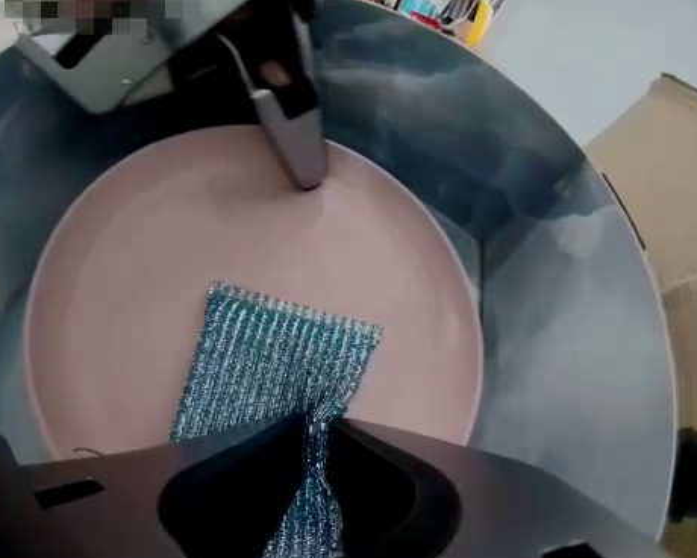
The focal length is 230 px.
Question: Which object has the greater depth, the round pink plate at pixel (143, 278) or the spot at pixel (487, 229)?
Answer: The spot at pixel (487, 229).

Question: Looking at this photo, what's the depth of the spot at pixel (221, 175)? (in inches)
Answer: Approximately 5.2 in.

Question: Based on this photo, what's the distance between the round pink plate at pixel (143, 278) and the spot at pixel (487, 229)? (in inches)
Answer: Approximately 11.2 in.

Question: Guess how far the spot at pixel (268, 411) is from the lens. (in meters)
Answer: Approximately 0.102 m.

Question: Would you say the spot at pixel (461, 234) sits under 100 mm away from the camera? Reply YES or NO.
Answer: NO.

